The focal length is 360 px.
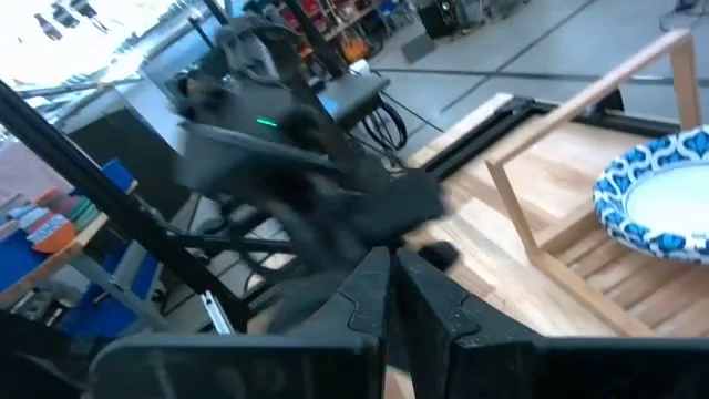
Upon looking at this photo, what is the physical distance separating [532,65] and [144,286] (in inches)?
147.28

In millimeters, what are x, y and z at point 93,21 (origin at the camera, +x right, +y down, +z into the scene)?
(-3020, -2061, 4037)

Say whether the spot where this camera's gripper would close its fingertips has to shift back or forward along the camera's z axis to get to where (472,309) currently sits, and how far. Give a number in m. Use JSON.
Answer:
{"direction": "back", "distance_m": 0.043}

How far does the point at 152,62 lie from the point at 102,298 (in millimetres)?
3302

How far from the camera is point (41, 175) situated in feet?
8.93

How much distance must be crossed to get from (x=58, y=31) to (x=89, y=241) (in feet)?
10.55

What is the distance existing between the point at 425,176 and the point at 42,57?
17.210ft

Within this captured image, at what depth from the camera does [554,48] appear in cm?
332.5

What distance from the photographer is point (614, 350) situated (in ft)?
0.11

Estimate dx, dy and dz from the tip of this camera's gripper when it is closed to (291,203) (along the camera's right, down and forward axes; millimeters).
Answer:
(-55, -18, 132)

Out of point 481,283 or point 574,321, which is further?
point 481,283

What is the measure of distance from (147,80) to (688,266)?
5.31 metres

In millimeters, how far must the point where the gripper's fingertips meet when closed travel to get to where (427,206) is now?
127

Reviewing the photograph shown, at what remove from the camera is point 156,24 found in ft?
14.38

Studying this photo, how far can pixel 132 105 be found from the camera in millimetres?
4360

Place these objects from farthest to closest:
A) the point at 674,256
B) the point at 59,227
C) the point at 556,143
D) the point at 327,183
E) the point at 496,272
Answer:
the point at 59,227
the point at 556,143
the point at 496,272
the point at 674,256
the point at 327,183

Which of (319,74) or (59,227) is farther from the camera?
(59,227)

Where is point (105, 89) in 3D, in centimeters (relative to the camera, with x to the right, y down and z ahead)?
(-298.9, -134.1, 419.0)

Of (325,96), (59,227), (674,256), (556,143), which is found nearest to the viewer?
(674,256)

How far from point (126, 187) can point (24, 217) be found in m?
0.91

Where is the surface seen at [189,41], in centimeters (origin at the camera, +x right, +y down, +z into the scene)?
(-219.9, -209.7, 462.9)

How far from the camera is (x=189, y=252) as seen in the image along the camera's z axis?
67.1 cm

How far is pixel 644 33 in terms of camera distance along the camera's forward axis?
2671 millimetres

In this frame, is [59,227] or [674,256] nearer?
[674,256]

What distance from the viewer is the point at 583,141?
1.997 feet

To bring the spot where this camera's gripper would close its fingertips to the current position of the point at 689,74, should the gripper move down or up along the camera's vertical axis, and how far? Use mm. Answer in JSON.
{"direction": "up", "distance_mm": 161}

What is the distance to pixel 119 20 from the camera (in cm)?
416.2
